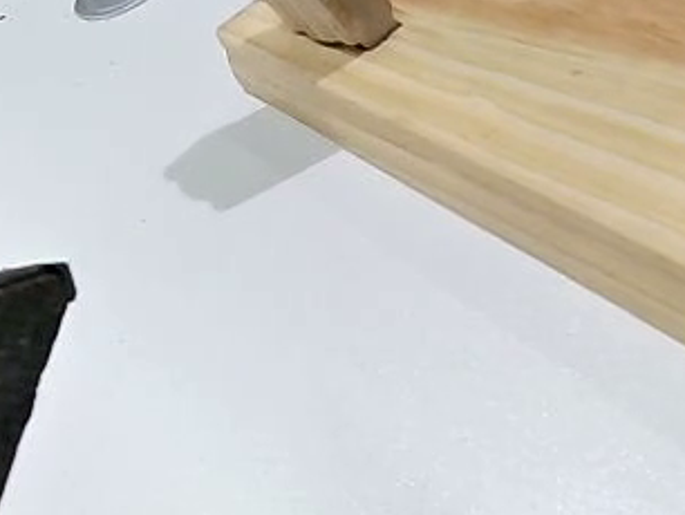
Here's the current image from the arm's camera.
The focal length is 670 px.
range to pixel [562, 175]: 14.9 cm.
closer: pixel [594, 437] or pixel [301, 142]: Pixel [594, 437].
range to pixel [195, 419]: 18.2 cm.
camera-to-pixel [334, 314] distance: 18.5 cm.
